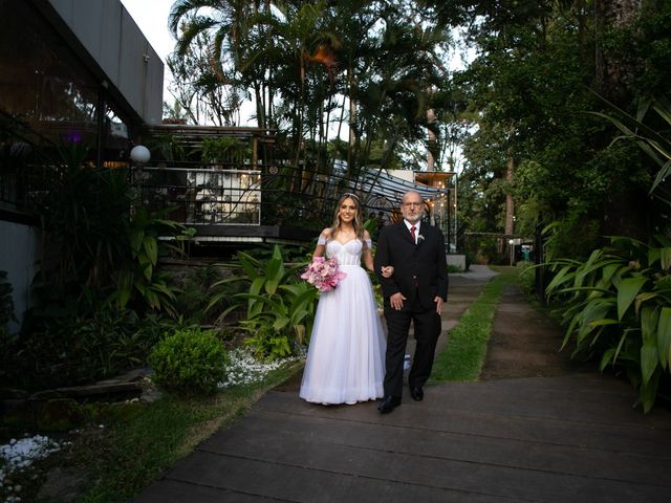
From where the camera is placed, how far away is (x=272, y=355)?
661 centimetres

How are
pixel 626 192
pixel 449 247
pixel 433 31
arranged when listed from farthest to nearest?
pixel 449 247, pixel 433 31, pixel 626 192

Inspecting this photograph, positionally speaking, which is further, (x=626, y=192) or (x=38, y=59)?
(x=38, y=59)

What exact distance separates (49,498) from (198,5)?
45.2 feet

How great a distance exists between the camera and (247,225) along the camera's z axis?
1078 centimetres

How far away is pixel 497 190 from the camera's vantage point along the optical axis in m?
35.7

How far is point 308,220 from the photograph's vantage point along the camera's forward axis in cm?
1270

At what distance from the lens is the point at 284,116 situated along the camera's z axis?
1680 centimetres

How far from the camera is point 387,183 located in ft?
69.0

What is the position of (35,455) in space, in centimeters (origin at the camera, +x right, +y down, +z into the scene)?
(-198, 134, 382)

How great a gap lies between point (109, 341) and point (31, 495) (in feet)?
11.0

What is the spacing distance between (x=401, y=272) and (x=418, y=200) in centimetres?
64

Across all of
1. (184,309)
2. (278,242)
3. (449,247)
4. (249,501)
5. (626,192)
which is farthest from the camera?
(449,247)

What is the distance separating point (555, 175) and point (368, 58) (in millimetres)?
10676

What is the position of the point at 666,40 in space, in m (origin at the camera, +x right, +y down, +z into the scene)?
(3.10, -1.98, 5.45)

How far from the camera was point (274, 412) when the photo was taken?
4.71 m

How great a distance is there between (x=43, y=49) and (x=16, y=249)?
3.40 meters

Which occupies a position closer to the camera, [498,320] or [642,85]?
[642,85]

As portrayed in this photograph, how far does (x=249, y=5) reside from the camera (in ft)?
48.3

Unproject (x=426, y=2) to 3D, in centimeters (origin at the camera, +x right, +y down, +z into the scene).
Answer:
(155, -426, 995)

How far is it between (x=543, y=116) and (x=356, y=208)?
2711 mm

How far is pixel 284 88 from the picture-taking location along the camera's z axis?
614 inches

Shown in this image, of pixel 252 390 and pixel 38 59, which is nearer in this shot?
pixel 252 390
